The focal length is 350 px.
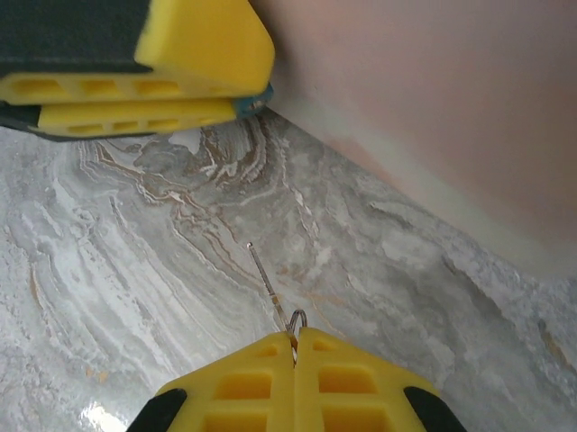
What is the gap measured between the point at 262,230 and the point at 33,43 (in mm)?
118

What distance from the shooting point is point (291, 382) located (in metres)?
0.066

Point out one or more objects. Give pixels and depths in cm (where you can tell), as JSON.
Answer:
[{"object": "key", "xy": [269, 282], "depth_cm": 16.0}, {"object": "padlock", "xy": [257, 101]}]

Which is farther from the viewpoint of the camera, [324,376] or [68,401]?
[68,401]

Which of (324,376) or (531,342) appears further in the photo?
(531,342)

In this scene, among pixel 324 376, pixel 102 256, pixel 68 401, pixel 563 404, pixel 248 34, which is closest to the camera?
pixel 324 376

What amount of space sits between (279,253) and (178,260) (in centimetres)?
5.0

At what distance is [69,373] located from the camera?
0.160m

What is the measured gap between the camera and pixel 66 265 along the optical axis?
18.2 centimetres

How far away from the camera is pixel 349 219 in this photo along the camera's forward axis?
16.4cm

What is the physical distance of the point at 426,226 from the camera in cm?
15.6

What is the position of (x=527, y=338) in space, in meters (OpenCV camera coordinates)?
(0.091, 0.047, 0.133)

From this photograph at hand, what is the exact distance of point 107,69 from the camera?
7.0 cm

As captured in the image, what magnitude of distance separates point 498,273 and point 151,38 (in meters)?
0.147

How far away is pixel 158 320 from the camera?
6.37 inches

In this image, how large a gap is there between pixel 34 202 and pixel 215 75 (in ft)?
0.583

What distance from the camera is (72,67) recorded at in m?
0.067

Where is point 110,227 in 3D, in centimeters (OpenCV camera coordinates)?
(-9.5, 0.6, 18.6)
